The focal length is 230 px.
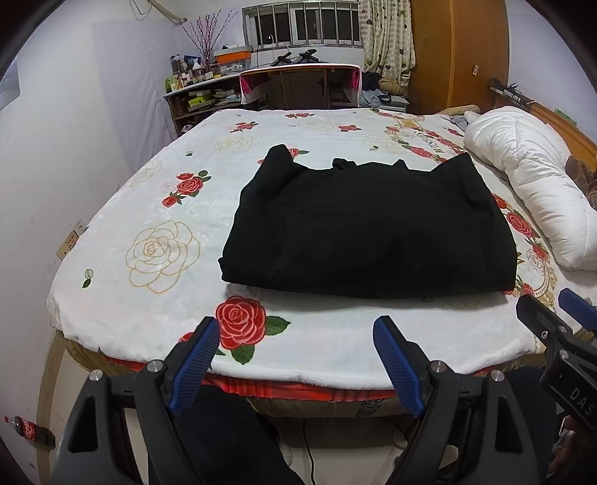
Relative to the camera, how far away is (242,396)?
0.934 feet

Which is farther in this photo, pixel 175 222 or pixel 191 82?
pixel 191 82

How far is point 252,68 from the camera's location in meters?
1.56

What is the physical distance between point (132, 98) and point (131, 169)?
1.863ft

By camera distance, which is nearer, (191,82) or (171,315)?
(171,315)

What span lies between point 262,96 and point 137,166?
1.20 metres

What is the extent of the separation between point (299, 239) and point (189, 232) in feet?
0.94

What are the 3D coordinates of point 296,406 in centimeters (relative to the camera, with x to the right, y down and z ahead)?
(0.3, 22.2, 28.8)

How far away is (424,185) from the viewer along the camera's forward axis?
367 mm

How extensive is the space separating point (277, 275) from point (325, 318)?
99mm

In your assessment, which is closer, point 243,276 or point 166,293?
point 243,276

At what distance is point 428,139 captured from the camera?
0.84m

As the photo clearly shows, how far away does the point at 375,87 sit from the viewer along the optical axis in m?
1.43

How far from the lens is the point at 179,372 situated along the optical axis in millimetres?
68

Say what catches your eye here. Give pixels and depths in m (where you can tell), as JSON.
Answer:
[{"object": "wall", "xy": [48, 156]}, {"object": "rose-print bed", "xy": [156, 209], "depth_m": 0.527}, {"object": "black garment", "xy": [369, 227], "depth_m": 0.307}]

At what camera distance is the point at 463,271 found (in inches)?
10.88

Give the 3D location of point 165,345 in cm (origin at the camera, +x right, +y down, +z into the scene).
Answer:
(-19.8, 13.8, 29.6)

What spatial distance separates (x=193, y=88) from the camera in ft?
4.59
